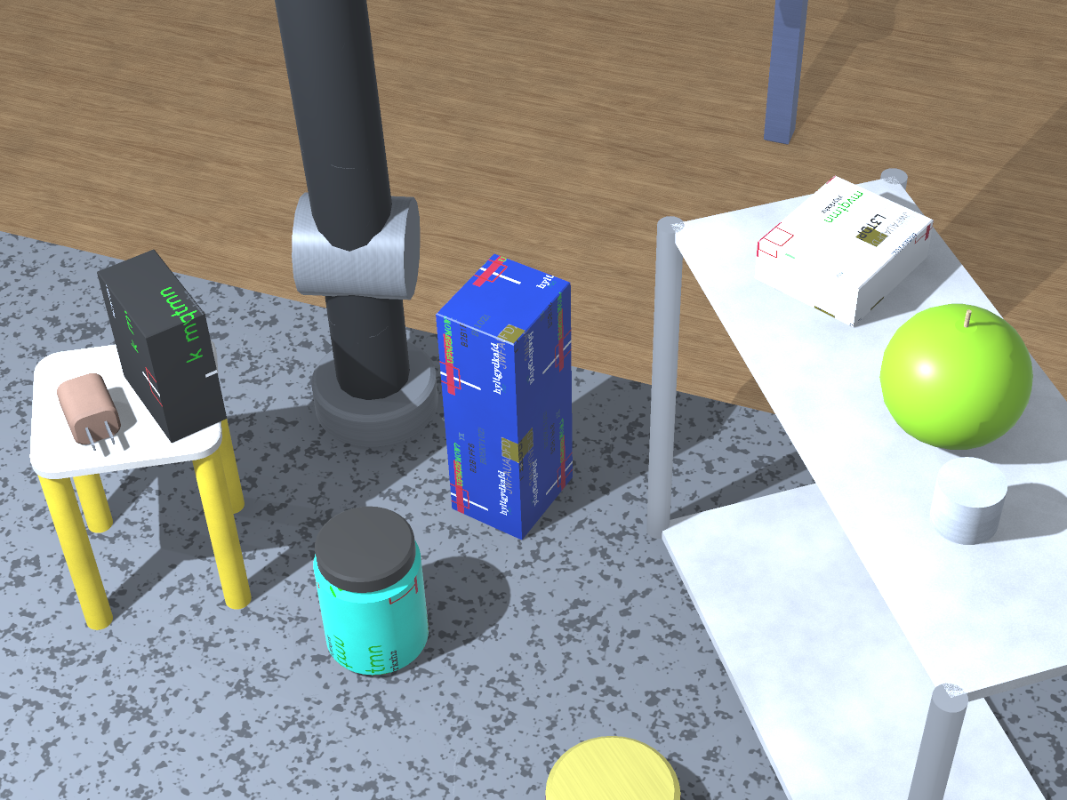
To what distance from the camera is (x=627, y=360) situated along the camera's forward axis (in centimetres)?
238.0

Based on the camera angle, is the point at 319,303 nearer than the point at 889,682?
No

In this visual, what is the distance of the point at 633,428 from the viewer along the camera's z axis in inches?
53.47

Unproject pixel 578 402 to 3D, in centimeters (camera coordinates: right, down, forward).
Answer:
(3.6, 0.2, 138.0)

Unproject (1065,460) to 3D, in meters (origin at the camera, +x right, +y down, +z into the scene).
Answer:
(0.286, 0.033, 0.927)

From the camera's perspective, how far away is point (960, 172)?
8.741ft

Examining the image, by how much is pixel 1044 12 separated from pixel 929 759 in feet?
7.883

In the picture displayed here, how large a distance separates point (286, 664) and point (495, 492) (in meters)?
0.194

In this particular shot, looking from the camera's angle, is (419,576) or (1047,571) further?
(419,576)

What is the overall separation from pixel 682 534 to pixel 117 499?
430mm

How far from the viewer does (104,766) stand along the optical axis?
114.5 centimetres

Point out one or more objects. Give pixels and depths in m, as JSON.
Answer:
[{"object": "box", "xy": [507, 394], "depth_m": 1.176}, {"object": "jar", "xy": [371, 590], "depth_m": 1.127}]

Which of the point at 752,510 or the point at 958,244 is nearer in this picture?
the point at 752,510

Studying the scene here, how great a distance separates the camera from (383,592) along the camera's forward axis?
3.716ft

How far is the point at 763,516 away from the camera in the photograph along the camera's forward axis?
127.8 centimetres

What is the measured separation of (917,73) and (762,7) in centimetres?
31.7

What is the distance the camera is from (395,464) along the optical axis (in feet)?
4.383

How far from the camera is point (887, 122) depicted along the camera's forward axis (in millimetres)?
2763
